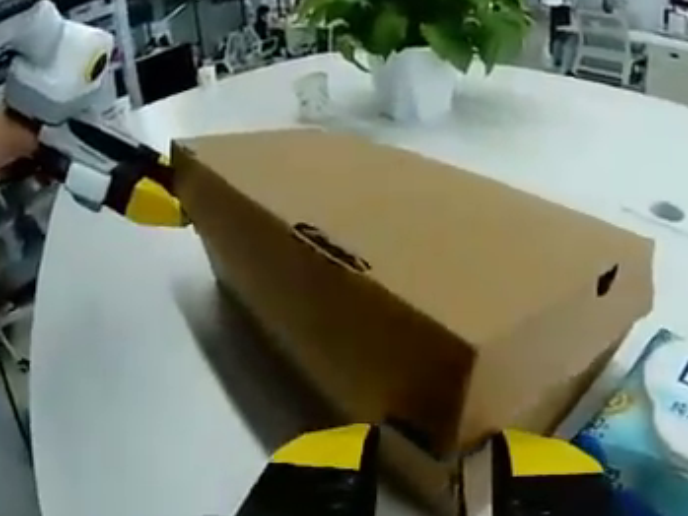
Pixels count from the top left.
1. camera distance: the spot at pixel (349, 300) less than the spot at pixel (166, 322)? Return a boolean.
True
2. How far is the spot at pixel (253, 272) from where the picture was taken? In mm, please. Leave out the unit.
189
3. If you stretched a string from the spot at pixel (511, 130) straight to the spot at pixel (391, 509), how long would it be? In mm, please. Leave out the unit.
565
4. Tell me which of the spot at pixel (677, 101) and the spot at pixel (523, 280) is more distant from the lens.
spot at pixel (677, 101)
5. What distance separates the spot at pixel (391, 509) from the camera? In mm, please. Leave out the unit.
177
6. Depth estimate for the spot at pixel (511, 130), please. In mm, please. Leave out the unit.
580
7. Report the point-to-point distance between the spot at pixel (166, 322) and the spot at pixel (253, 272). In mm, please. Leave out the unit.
180
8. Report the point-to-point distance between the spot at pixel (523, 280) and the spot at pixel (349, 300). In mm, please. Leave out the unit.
53
